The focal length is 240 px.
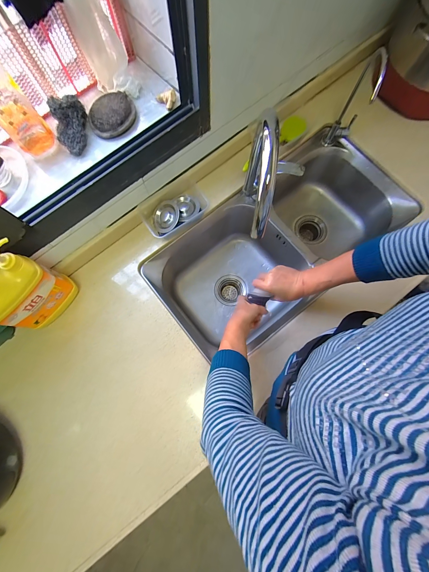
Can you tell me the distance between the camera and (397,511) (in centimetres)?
11.7

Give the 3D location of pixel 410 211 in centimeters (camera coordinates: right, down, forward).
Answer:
(53.6, -20.0, 69.7)

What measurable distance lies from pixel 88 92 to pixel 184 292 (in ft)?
1.936

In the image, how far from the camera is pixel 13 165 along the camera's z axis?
1.846 feet

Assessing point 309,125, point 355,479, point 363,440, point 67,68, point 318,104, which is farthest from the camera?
point 309,125

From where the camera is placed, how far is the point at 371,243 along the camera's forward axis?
1.441 ft

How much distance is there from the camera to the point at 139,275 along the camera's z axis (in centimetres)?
63.4

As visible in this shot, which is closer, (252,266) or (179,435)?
(179,435)

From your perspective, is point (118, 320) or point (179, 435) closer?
point (179, 435)

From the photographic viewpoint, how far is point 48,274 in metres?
0.499

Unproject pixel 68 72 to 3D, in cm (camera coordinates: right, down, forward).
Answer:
(-34.3, -49.3, 57.0)

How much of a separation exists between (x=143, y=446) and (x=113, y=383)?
16.8 cm

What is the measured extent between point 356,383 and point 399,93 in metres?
0.807

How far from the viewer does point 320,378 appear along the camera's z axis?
241mm

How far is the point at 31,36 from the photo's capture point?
49.4cm

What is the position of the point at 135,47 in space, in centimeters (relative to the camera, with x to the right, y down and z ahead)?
(-20.0, -58.8, 62.2)

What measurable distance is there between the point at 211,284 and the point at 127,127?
49.7 cm

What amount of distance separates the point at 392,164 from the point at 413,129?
149mm

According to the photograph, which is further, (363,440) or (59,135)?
(59,135)

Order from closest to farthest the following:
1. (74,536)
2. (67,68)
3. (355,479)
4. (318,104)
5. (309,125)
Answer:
(355,479)
(74,536)
(67,68)
(318,104)
(309,125)

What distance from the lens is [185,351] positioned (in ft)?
1.921

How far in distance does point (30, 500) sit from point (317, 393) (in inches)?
29.27

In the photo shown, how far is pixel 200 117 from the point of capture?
0.547 metres
